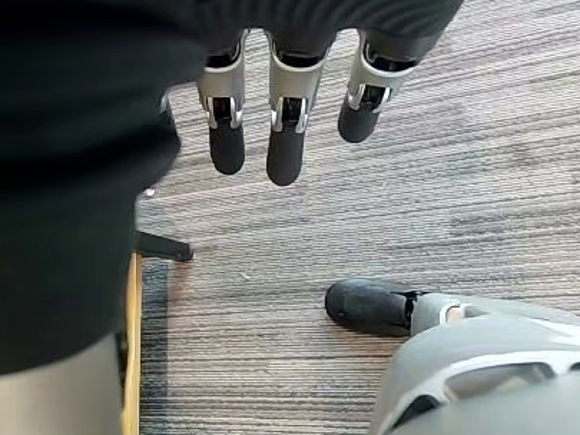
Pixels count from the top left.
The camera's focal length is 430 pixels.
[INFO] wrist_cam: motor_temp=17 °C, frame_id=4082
What distance is the floor at pixel [497, 42] from the camera at?
=> It's 22.2 in away.
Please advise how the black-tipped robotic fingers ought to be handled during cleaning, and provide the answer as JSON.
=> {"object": "black-tipped robotic fingers", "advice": ["Power down the robot before touching the fingers", "Wipe the tips gently with a soft, dry cloth", "Do not force or twist the joints"]}
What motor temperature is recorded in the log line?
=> 17 °C
What is the Euclidean distance between the spot at pixel [408, 173] and the floor at pixel [497, 42]?
=> Roughly 8.0 in.
If I'm looking through this camera, how far away is the spot at pixel [341, 407]?
=> 21.8 in, roughly.
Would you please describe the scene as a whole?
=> The view looks down past a robotic hand, with three black-tipped fingers at the top and another black-tipped digit at the lower right. Beneath them is a grey floor covering with a streaked pattern. A large, blurred dark shape occupies the left side, beside a dark bar and a narrow yellowish edge.
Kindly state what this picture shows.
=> The picture shows grey robotic fingers with black tips above a streaked grey floor, with a large dark shape at the upper left.
